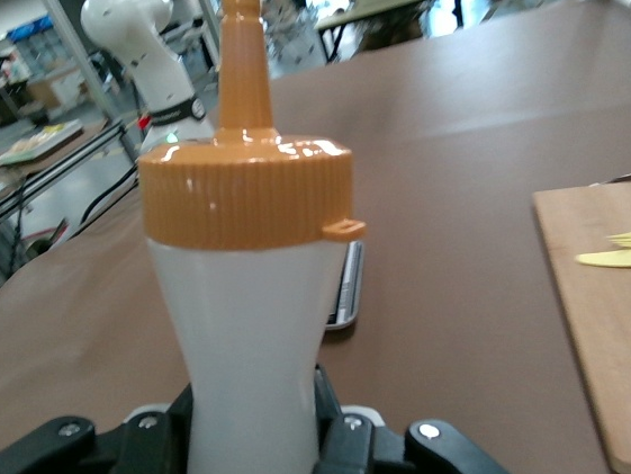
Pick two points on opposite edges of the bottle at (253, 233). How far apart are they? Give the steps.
Physical span: about 4.2 cm
Opposite edges: (151, 250), (349, 219)
Span in the image = sqrt((349 - 151)^2 + (250 - 219)^2) = 200 px
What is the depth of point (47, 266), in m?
0.816
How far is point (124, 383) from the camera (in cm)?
48.8
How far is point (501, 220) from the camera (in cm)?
52.6
